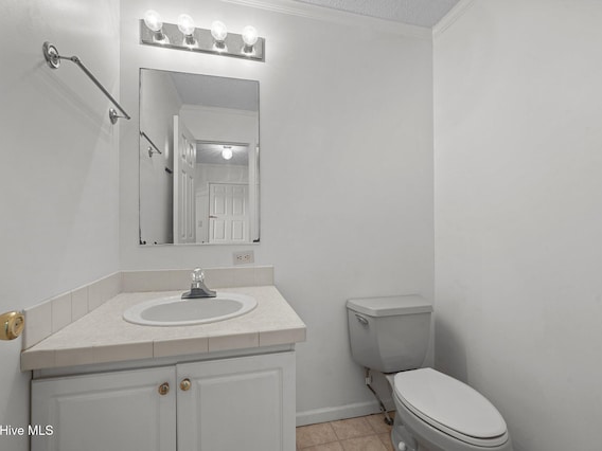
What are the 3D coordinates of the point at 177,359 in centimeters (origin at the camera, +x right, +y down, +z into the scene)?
(-38, 42, 88)

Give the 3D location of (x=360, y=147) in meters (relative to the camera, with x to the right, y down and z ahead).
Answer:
(0.37, -0.48, 1.76)

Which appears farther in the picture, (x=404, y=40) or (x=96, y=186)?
(x=404, y=40)

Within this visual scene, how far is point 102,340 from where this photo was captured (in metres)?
0.84

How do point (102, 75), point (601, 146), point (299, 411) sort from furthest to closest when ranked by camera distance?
point (299, 411) → point (102, 75) → point (601, 146)

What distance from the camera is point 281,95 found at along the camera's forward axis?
1641mm

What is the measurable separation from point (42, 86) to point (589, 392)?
2.14m

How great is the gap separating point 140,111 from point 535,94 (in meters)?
1.86

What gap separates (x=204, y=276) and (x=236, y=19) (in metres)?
1.41

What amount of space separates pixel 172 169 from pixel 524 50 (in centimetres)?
179

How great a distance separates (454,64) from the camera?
1.74 metres

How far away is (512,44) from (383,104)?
25.8 inches

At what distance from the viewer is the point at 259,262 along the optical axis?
1.60 m

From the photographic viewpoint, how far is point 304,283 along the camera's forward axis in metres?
1.66

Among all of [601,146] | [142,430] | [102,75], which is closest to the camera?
[142,430]

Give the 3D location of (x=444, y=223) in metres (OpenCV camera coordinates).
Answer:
(0.90, -0.01, 1.82)

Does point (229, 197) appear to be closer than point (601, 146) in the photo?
No

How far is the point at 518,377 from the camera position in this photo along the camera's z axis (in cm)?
134

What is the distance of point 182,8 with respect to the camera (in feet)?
4.92

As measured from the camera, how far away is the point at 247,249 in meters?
1.59

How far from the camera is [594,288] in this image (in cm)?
107

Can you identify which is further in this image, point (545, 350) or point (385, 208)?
point (385, 208)

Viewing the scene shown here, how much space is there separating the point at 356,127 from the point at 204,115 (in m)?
0.89
